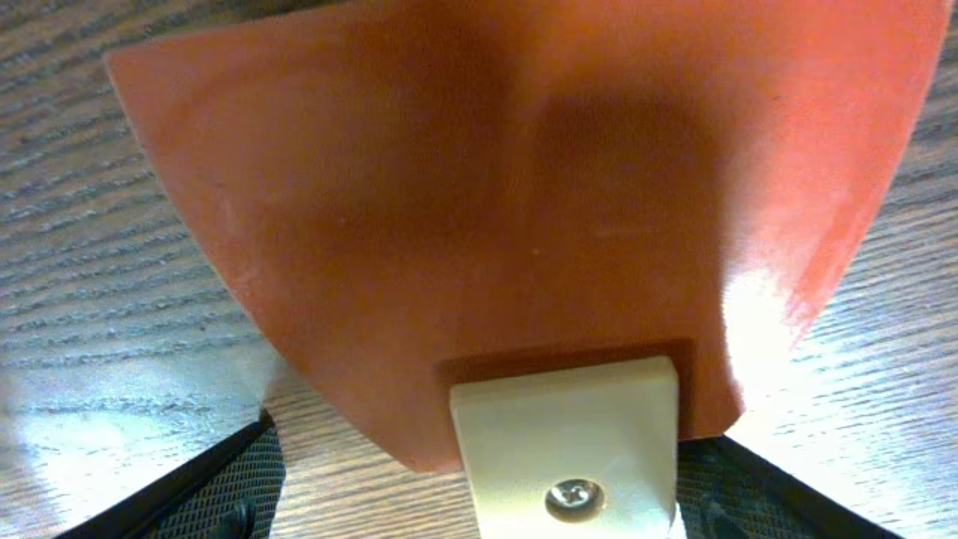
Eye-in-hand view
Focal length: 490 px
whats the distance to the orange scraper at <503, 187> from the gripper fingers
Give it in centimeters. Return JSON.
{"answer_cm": 5.2}

